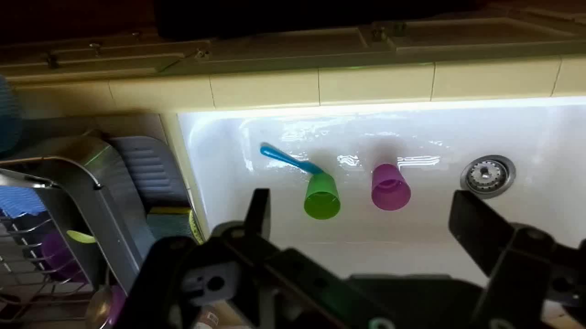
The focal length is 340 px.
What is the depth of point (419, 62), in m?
0.447
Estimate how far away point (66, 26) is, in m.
0.767
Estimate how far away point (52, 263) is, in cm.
60.4
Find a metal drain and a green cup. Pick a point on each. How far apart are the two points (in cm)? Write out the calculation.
Metal drain: at (487, 178), depth ≈ 71.6 cm
Green cup: at (322, 199), depth ≈ 74.0 cm
Gap across the image ≈ 35.2 cm
Depth gap = 74.0 - 71.6 = 2.4 cm
Straight-line distance = √(gap across the image² + depth gap²) = √(35.2² + 2.4²) = 35.3 cm
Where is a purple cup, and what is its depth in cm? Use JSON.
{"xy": [391, 191], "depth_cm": 65.1}
